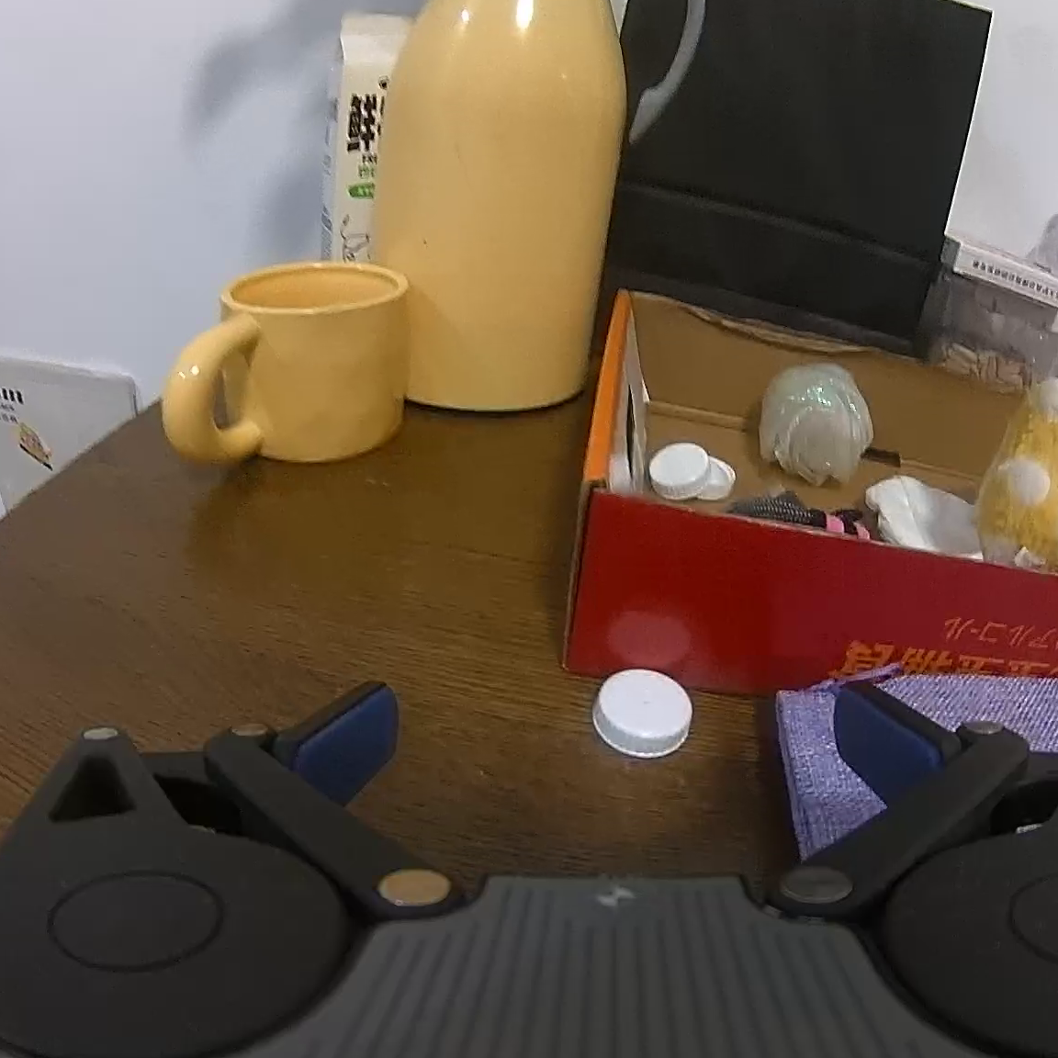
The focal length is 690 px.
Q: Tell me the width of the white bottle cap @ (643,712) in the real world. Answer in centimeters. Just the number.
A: 3.0
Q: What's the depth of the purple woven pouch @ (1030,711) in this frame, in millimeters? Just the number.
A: 188
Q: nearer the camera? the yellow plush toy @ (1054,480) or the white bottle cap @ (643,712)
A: white bottle cap
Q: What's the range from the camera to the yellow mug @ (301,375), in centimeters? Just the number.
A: 27.5
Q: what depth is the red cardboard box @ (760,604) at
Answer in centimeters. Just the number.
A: 19.4
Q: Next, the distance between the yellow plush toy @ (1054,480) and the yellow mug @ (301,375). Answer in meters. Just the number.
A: 0.326
